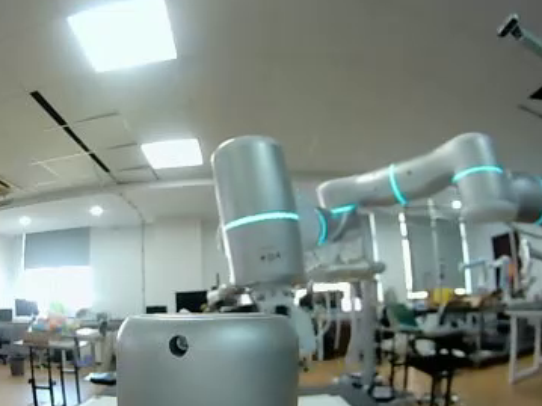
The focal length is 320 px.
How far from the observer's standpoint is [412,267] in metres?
4.705

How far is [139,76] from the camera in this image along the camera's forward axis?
2.162 metres

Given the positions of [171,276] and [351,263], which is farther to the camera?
[171,276]

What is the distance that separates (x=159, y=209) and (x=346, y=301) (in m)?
3.363

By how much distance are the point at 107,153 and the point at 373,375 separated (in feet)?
10.911

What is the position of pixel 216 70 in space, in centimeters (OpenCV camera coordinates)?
(-36.4, -102.8, 227.2)

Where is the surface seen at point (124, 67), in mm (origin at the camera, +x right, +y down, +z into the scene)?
(-991, -1051, 2023)

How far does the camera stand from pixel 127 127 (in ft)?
9.146

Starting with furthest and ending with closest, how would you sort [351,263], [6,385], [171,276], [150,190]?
[171,276] > [150,190] > [6,385] > [351,263]

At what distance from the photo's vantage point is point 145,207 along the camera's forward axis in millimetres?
4582

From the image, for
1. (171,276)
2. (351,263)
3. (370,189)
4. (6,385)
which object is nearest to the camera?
(370,189)

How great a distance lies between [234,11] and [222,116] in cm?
124.7

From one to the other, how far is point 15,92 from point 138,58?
3.519ft

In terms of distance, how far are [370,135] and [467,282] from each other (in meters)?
2.935

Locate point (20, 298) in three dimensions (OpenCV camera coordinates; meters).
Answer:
(-4.144, 1.394, 3.950)

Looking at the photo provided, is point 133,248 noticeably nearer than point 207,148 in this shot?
No

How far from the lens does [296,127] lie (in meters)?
3.192

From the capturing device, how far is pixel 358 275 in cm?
210.7

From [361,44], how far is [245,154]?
84.10 inches

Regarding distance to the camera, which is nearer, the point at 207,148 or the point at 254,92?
the point at 254,92

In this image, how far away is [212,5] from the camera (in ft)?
5.477

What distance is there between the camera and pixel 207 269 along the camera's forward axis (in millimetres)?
4788

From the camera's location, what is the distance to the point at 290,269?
37.4 cm
